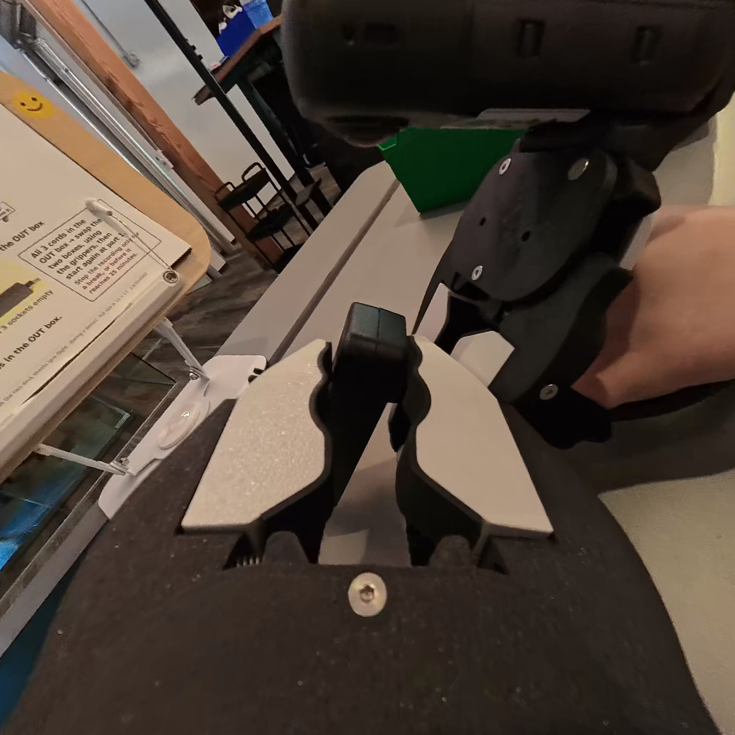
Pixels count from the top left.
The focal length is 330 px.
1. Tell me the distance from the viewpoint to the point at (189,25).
426.5 cm
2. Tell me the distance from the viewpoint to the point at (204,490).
6.9 cm
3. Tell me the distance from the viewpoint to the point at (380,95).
7.5 cm
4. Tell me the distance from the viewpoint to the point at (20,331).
25.3 cm
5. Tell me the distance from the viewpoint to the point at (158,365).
309.8 cm
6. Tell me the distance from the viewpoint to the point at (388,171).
65.1 cm
